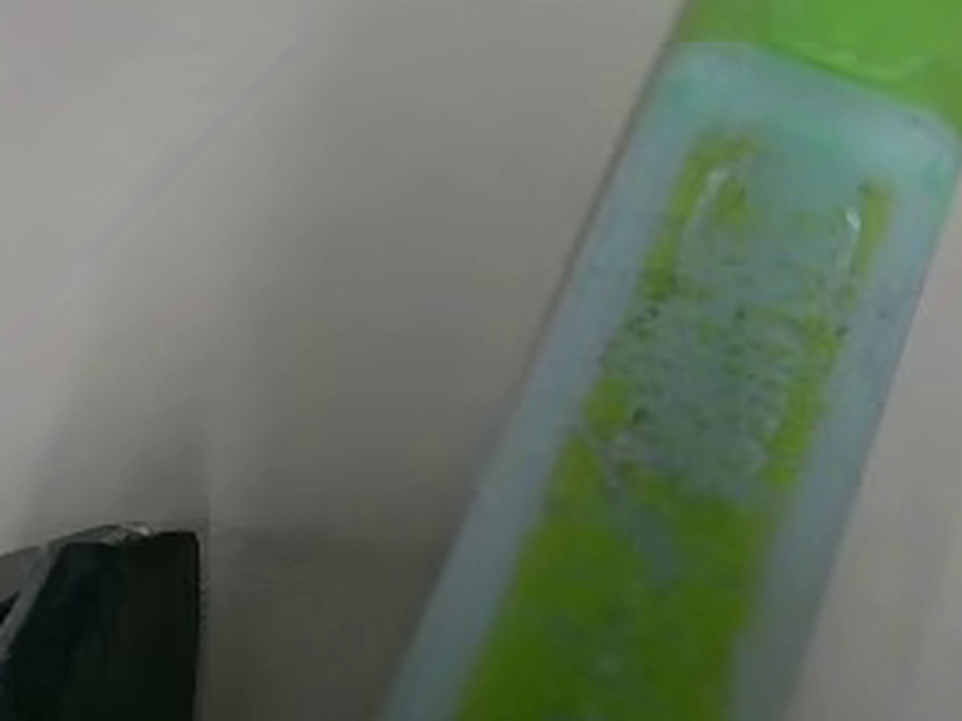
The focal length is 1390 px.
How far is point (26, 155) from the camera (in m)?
0.11
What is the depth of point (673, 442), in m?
0.09
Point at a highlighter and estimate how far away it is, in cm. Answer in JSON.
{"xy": [764, 295], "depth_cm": 9.4}
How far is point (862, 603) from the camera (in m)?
0.10
